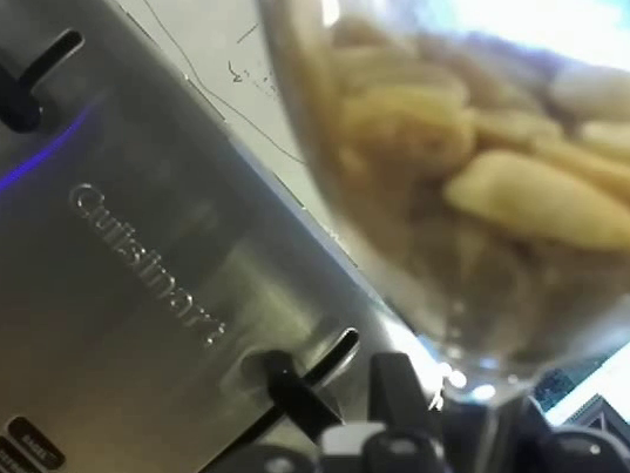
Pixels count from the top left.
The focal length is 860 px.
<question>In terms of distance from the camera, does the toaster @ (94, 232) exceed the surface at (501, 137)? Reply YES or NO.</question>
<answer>YES</answer>
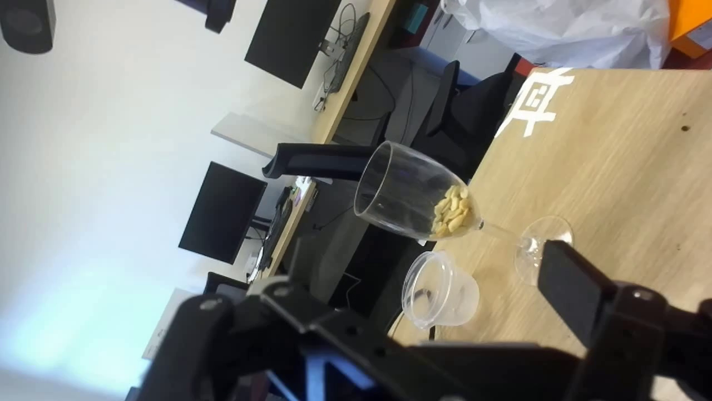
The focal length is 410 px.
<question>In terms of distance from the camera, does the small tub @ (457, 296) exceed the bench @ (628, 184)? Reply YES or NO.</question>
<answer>YES</answer>
